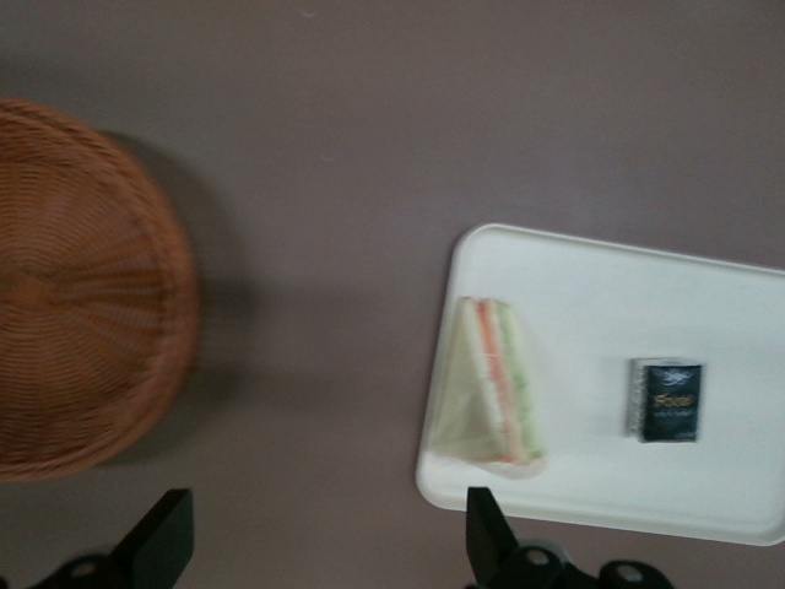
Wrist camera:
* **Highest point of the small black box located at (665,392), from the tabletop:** 1.7 cm.
